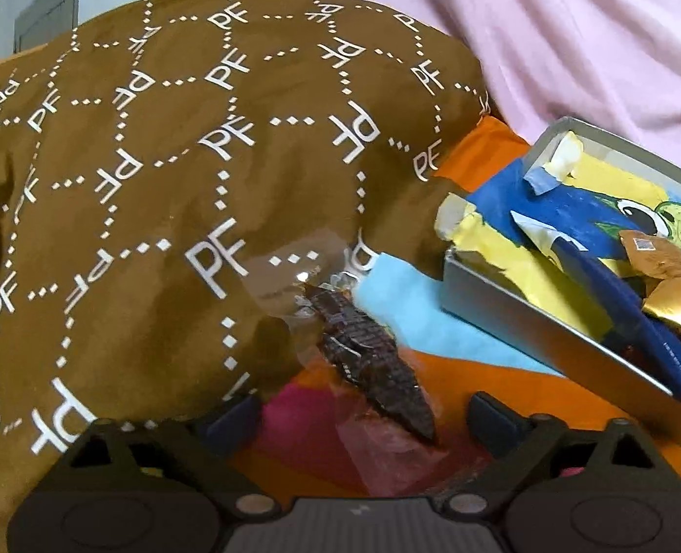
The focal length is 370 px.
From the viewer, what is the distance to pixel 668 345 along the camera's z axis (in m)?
0.103

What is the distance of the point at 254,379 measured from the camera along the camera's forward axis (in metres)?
0.146

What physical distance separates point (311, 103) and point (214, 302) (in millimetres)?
121

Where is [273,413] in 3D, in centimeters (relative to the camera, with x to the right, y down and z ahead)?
(-3.0, 5.9, 14.7)

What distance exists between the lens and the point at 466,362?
0.163 m

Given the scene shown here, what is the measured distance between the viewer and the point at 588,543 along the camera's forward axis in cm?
3.4

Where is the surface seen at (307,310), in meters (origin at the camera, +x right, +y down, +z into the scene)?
(-0.014, 0.015, 0.156)

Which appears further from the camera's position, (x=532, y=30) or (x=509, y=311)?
(x=532, y=30)

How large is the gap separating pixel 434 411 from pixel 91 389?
137 millimetres

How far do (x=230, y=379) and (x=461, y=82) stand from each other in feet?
0.882

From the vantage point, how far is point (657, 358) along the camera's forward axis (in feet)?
0.350

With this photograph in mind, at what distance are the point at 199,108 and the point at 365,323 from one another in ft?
0.546

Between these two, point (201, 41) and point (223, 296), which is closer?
point (223, 296)

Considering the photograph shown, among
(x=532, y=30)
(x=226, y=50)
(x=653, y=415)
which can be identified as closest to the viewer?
(x=653, y=415)

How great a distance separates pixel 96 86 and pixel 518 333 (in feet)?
1.026

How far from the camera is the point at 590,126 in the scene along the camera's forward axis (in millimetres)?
258

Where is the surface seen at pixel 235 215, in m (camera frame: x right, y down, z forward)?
(-0.049, -0.029, 0.164)

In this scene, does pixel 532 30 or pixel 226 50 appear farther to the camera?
pixel 532 30

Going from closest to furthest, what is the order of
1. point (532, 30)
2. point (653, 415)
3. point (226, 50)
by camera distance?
point (653, 415), point (226, 50), point (532, 30)

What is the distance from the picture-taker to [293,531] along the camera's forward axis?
0.155ft

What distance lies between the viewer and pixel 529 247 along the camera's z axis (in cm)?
19.8

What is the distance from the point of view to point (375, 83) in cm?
20.5

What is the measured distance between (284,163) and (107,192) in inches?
4.12
